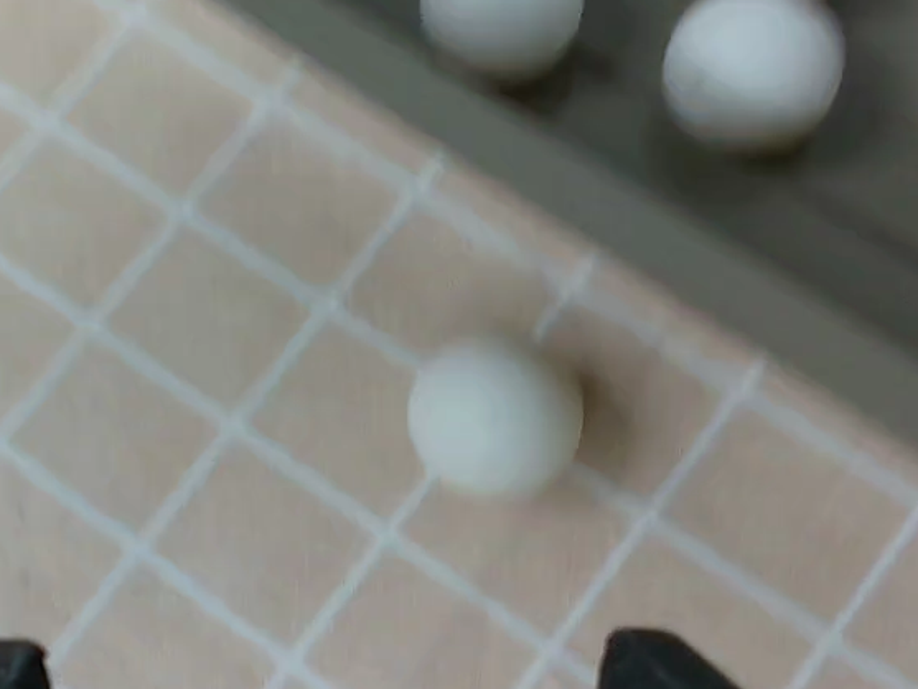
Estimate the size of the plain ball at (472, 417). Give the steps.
True size ≈ 3.8 cm
Edge pixels: (409, 417), (582, 417)
Size in pixels = 582 − 409 = 173 px
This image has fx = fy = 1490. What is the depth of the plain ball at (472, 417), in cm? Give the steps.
Depth = focal length × true size ÷ size in pixels = 1490 × 3.8 ÷ 173 = 32.7 cm
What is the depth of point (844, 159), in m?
0.368
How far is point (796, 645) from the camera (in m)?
0.341
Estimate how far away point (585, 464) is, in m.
0.359
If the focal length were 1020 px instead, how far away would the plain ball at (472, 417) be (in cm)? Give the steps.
Depth = focal length × true size ÷ size in pixels = 1020 × 3.8 ÷ 173 = 22.4 cm
